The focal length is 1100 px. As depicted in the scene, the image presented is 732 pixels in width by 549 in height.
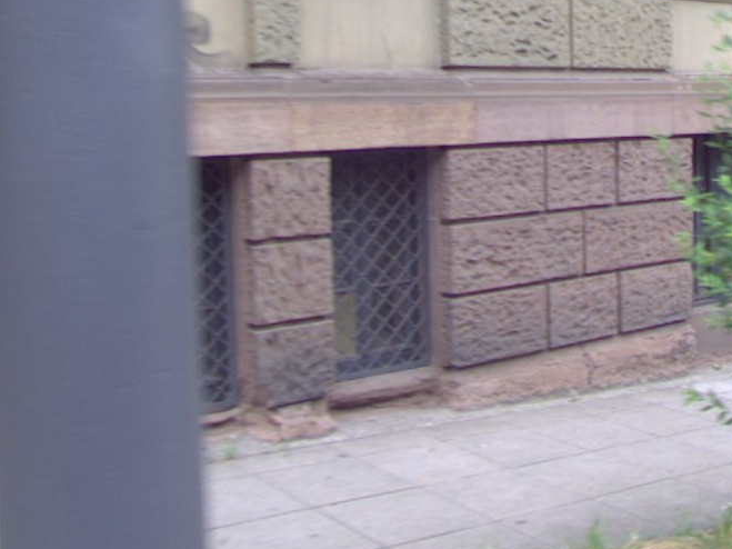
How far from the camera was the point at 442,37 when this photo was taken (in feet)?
19.2

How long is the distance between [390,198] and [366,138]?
1.57 ft

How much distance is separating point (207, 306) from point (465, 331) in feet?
4.57

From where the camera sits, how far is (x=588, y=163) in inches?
248

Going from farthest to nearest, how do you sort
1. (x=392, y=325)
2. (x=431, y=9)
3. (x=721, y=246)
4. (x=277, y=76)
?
1. (x=392, y=325)
2. (x=431, y=9)
3. (x=277, y=76)
4. (x=721, y=246)

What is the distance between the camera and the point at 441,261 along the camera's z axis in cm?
594

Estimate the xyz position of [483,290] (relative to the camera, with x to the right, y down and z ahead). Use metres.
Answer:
(0.65, 0.08, 5.96)

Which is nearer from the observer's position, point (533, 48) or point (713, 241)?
point (713, 241)

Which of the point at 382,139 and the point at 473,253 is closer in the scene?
the point at 382,139

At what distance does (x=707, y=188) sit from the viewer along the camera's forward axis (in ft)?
10.1

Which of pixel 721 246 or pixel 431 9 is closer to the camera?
pixel 721 246

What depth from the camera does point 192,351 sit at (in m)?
5.73

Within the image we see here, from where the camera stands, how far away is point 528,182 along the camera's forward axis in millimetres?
6067

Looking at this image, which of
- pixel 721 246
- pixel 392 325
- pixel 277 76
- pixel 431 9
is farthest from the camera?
pixel 392 325

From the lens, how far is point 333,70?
213 inches

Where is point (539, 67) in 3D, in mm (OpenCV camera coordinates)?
(982, -1122, 6106)

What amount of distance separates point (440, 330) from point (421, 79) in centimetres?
131

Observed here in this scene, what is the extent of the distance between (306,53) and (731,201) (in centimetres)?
304

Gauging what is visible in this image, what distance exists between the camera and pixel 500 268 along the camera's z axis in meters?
5.97

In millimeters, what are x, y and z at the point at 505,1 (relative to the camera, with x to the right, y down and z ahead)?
(780, -1450, 5968)

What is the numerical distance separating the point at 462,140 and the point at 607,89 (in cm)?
106

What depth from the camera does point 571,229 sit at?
20.5ft

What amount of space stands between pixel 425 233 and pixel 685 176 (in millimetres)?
2982
